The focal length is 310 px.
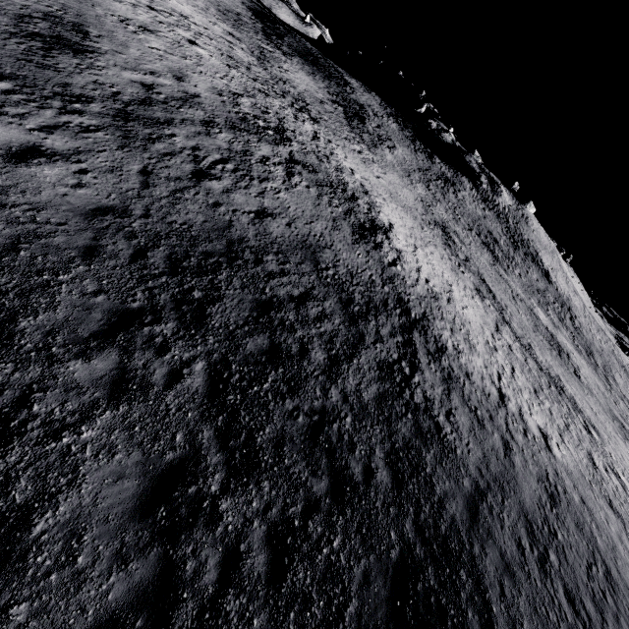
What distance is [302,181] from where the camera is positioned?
63.1 feet

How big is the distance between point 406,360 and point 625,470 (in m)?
22.8

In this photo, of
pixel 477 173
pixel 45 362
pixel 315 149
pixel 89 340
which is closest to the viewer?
pixel 45 362

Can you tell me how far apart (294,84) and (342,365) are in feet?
143

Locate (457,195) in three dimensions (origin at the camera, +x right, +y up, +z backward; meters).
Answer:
(27.45, 22.92, -60.38)

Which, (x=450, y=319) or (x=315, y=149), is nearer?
(x=450, y=319)

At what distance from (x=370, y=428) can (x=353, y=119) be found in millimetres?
53726

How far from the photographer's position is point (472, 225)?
178 ft

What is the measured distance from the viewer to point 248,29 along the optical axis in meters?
44.9

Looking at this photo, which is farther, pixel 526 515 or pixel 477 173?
pixel 477 173

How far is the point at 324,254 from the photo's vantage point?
49.8 ft

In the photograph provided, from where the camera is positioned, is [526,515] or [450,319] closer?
[526,515]

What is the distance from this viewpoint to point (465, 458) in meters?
11.3

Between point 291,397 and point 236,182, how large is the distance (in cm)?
1071

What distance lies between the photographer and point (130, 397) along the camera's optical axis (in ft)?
23.2

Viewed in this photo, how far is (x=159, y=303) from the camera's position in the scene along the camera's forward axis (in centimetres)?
888

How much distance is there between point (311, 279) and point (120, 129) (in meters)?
9.60

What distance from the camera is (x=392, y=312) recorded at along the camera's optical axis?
1538cm

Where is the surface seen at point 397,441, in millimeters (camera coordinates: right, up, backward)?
(2672, -4094, -10117)

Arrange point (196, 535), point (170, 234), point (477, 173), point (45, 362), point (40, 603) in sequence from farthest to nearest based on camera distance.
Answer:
point (477, 173)
point (170, 234)
point (45, 362)
point (196, 535)
point (40, 603)

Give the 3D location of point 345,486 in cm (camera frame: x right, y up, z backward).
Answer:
(81, -452, -823)

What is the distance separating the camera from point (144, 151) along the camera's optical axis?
12.5 m

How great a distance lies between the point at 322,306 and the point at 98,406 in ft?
26.2
